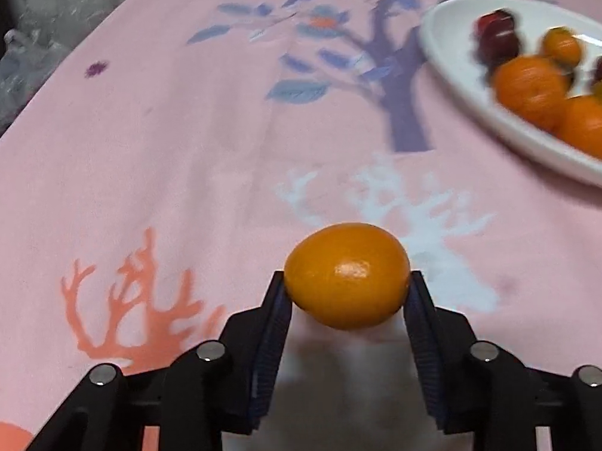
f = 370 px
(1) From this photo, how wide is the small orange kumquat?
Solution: 0.04 metres
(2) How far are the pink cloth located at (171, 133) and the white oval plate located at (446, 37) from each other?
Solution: 0.21 metres
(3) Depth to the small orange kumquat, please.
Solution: 0.10 metres
